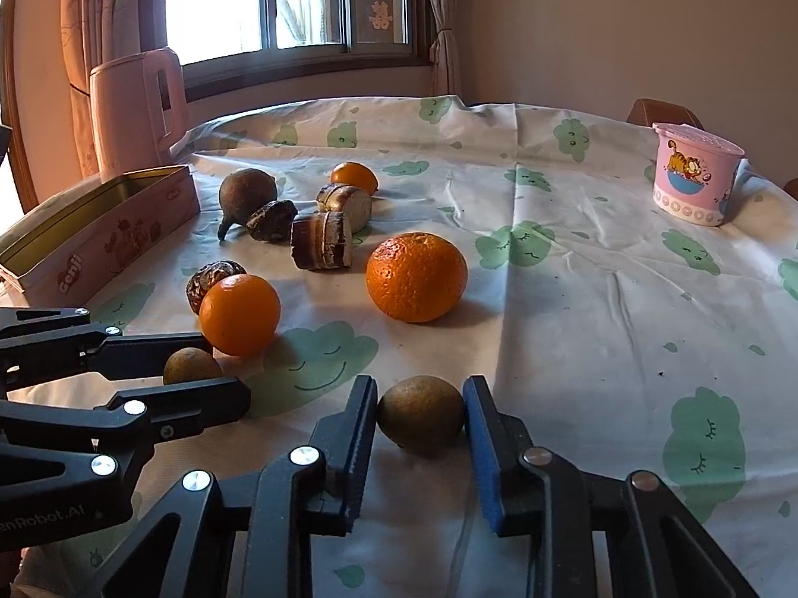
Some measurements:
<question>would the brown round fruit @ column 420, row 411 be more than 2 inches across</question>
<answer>No.</answer>
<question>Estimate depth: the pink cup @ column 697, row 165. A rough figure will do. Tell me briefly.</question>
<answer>Measured from the camera, the pink cup @ column 697, row 165 is 10 inches away.</answer>
